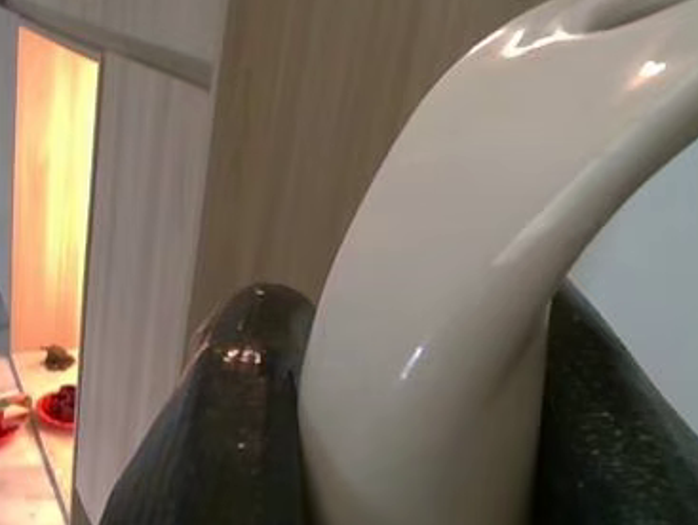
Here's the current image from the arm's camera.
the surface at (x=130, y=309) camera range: 88.1 centimetres
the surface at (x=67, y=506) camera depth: 119.1 centimetres
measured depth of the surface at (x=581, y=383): 6.3 centimetres
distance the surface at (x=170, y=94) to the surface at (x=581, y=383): 76.2 centimetres
